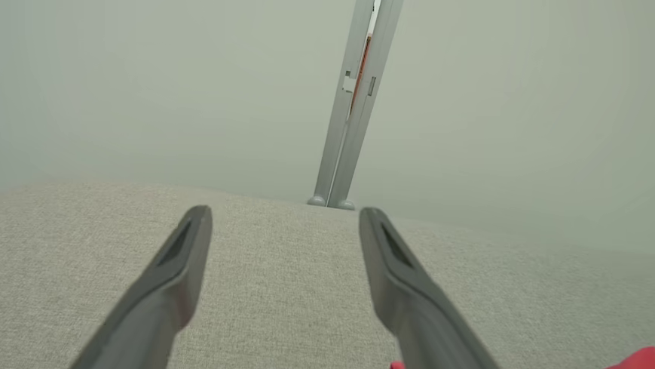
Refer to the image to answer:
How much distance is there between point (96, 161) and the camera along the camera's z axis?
0.715m

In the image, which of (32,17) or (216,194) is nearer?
(216,194)

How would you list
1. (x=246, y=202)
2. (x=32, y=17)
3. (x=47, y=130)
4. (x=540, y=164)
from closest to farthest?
(x=246, y=202) → (x=32, y=17) → (x=47, y=130) → (x=540, y=164)

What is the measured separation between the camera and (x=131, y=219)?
35.8 centimetres

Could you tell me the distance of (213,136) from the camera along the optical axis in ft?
2.391

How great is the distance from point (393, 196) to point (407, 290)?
2.498ft

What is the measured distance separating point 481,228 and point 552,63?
358 mm

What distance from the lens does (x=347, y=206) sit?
2.711 ft

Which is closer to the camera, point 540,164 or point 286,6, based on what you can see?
point 286,6

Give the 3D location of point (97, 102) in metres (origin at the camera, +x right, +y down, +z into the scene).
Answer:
(-0.449, -0.163, 0.670)

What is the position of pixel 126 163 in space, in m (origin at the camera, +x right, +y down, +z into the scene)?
(-0.423, -0.046, 0.727)

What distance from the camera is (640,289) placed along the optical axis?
0.464m

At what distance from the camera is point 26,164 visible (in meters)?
0.697

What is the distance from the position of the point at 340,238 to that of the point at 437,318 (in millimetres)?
340

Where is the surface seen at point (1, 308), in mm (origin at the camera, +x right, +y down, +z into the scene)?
(-231, 88, 225)

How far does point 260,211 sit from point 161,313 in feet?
1.196

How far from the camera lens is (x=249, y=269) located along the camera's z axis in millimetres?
322

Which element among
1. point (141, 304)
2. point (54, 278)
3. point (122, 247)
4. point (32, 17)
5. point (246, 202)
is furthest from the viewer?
point (32, 17)

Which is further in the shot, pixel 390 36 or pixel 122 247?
pixel 390 36

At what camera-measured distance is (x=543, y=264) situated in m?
0.469

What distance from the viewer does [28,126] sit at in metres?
0.668

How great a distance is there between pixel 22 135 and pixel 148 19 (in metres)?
0.365

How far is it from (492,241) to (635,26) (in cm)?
55.4
